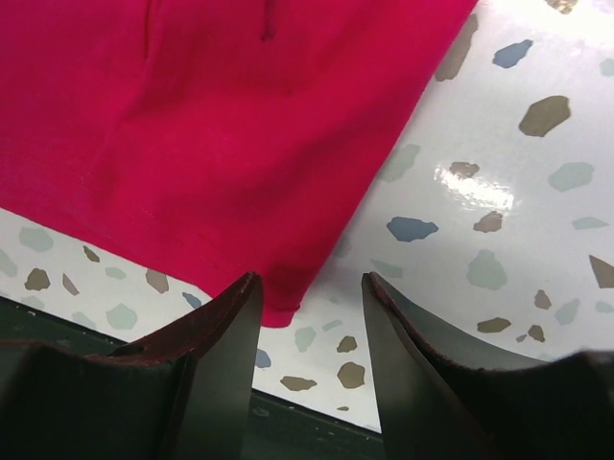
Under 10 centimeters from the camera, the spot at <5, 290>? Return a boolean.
False

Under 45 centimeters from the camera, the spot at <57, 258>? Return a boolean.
True

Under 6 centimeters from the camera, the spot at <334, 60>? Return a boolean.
False

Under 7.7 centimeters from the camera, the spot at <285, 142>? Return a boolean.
False

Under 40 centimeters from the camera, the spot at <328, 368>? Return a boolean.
True

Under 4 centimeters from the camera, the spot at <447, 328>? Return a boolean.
False

